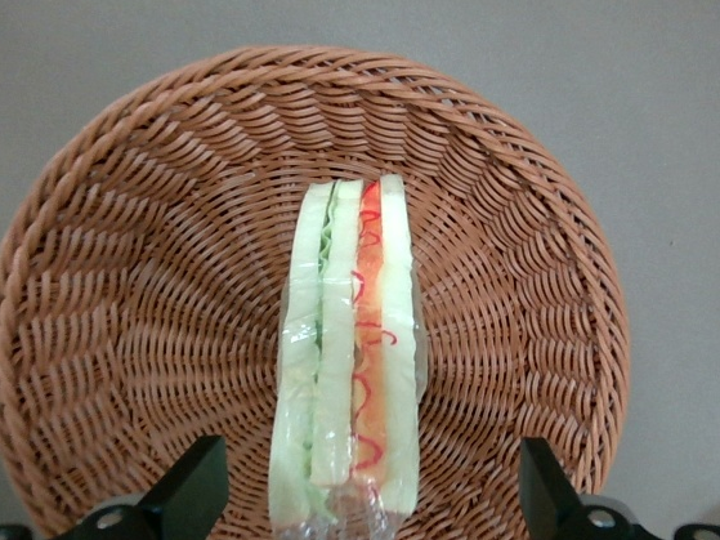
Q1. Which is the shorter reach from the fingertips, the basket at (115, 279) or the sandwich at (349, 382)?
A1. The sandwich.

